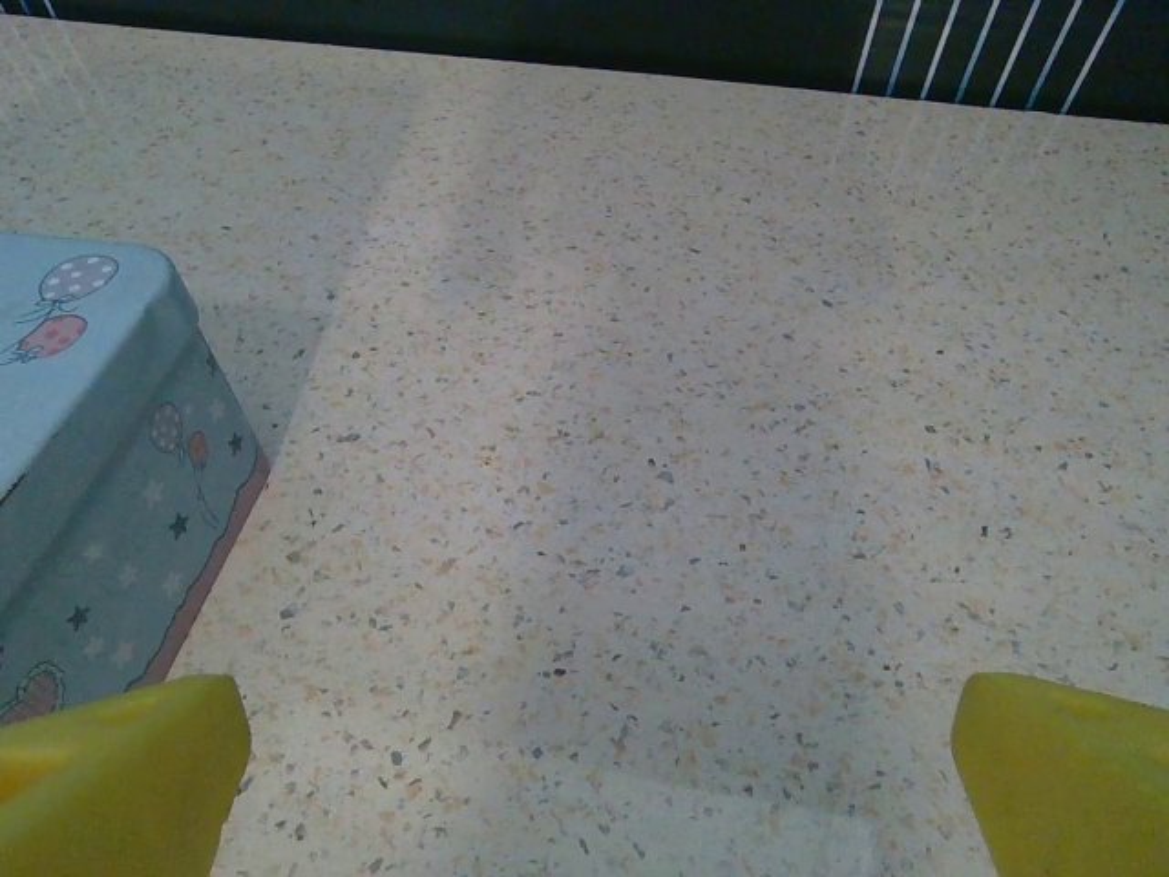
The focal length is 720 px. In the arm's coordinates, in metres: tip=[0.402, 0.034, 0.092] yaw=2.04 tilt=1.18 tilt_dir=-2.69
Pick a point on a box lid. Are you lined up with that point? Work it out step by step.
Box lid: at (99, 318)
Where the gripper would land, going straight down: (586, 853)
Error right in the image: about -0.105 m
Error up in the image: about 0.086 m
Image right, in the arm's axes = (cos(yaw), sin(yaw)) = (cos(2.04), sin(2.04)) = (-0.452, 0.892)
Image up, in the arm's axes = (-sin(yaw), cos(yaw)) = (-0.892, -0.452)
Move = error right * image right + error up * image up = -0.105 * (-0.452, 0.892) + 0.086 * (-0.892, -0.452) = (-0.029, -0.133) m
New position = tip + move = (0.402, 0.034) + (-0.029, -0.133) = (0.373, -0.099) m
Distance to move = sqrt((-0.029)^2 + (-0.133)^2) = 0.136 m
Lined up (within 0.02 m)? 0.136 >= 0.02, so no
